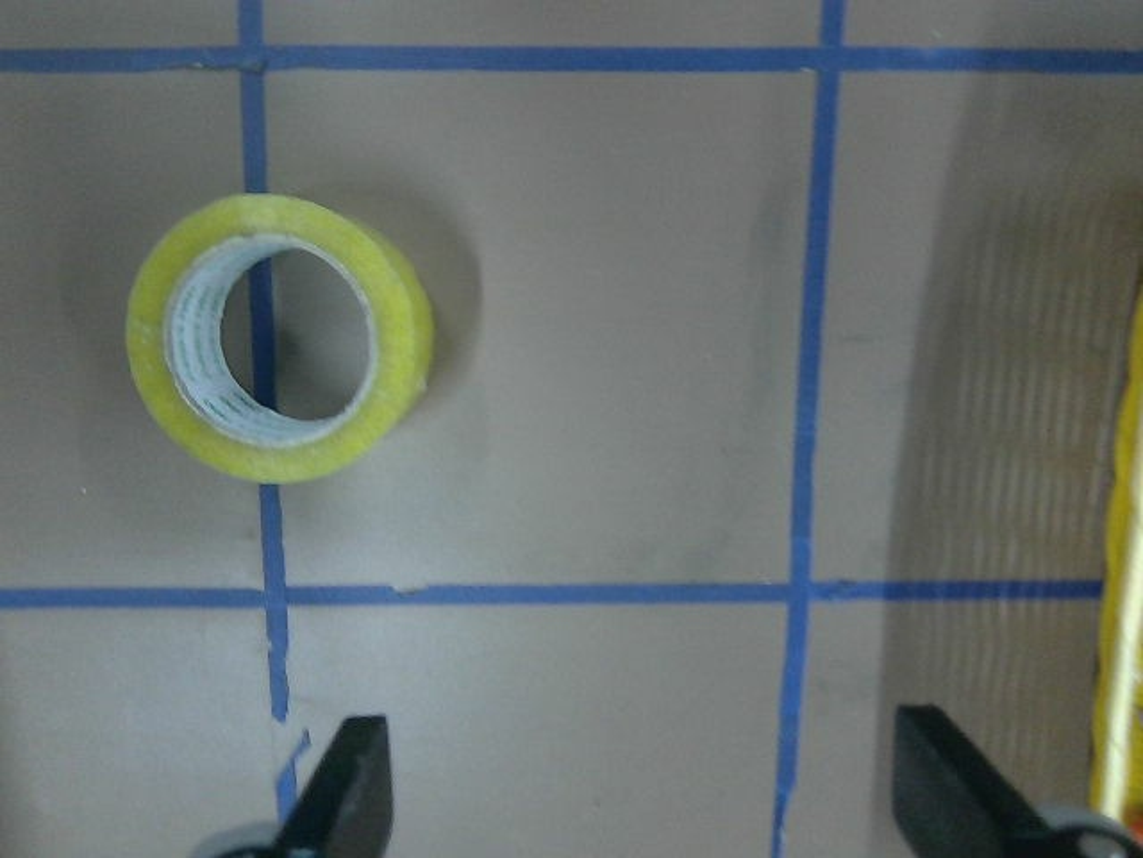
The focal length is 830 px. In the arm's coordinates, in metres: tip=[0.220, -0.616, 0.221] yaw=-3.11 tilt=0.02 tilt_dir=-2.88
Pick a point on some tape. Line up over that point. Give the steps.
Tape: pixel (191, 394)
Going straight down, the gripper lands at: (595, 509)
Gap right in the picture: about -0.159 m
Gap up in the picture: about 0.060 m
Picture right, in the arm's axes = (cos(yaw), sin(yaw)) = (cos(-3.11), sin(-3.11)) = (-1.000, -0.032)
Picture up, in the arm's axes = (-sin(yaw), cos(yaw)) = (0.032, -1.000)
Move = gap right * picture right + gap up * picture up = -0.159 * (-1.000, -0.032) + 0.060 * (0.032, -1.000) = (0.161, -0.055) m
Goal = tip + move = (0.220, -0.616) + (0.161, -0.055) = (0.381, -0.671) m
Distance to move = sqrt(0.161^2 + (-0.055)^2) = 0.170 m
Already lined up (within 0.02 m)? 0.170 >= 0.02, so no
